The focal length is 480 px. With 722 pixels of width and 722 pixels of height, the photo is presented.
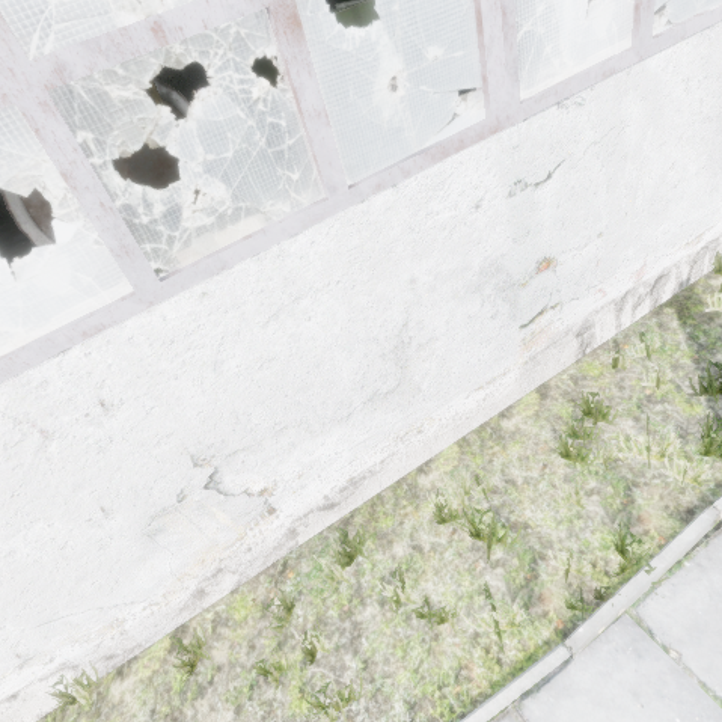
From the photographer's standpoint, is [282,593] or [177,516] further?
[282,593]

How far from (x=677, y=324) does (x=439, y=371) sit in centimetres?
286

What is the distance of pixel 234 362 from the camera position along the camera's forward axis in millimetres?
3161

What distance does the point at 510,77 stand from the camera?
124 inches

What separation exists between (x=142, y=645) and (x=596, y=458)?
13.3ft

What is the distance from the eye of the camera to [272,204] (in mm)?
9448

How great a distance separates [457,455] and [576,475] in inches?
41.7

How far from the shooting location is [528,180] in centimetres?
364

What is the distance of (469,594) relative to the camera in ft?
12.7

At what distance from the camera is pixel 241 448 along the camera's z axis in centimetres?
357

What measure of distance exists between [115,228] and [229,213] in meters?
8.97

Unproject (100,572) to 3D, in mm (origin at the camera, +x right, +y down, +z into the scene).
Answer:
(-1873, 1492, 3487)

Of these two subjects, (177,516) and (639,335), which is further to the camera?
(639,335)

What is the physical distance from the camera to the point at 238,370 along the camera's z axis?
3.21 meters

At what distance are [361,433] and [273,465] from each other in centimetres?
78

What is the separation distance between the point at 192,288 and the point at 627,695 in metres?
3.57

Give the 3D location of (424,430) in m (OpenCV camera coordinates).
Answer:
(0.56, 0.61, 4.54)

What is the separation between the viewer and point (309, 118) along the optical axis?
2628 millimetres

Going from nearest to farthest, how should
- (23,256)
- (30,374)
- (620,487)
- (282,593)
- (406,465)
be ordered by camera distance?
(30,374), (282,593), (620,487), (406,465), (23,256)

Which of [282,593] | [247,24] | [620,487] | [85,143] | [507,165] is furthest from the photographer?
[247,24]

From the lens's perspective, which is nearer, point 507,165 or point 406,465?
point 507,165

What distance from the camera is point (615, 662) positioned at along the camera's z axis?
3.34 meters

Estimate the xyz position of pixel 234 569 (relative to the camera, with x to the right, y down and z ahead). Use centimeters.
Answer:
(-108, 173, 419)
